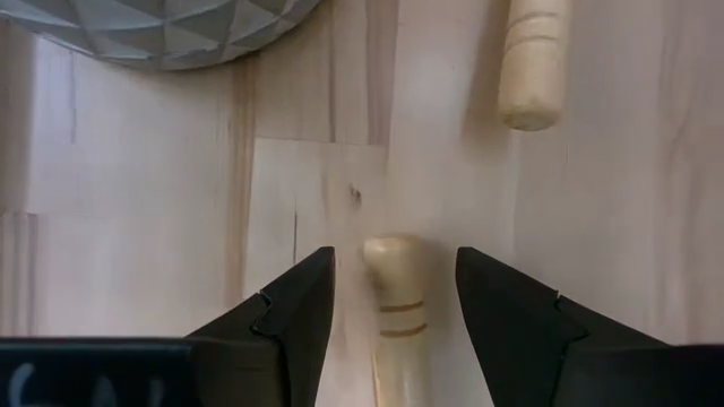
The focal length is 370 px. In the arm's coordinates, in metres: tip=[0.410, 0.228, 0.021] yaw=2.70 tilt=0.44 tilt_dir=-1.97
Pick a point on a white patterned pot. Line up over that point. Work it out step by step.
White patterned pot: pixel (156, 34)
Where the gripper would land: (398, 270)
Gap right in the picture ≈ -0.060 m
Gap up in the picture ≈ 0.058 m
Picture right, in the arm's axes = (cos(yaw), sin(yaw)) = (cos(2.70), sin(2.70)) = (-0.904, 0.427)
Picture up, in the arm's axes = (-sin(yaw), cos(yaw)) = (-0.427, -0.904)
Move = gap right × picture right + gap up × picture up = -0.060 × (-0.904, 0.427) + 0.058 × (-0.427, -0.904) = (0.029, -0.078) m
New position = tip + move = (0.410, 0.228) + (0.029, -0.078) = (0.439, 0.150) m
Length of the move = √(0.029² + (-0.078)²) = 0.083 m
Lined up before the move (within 0.02 m)? 0.083 ≥ 0.02, so no
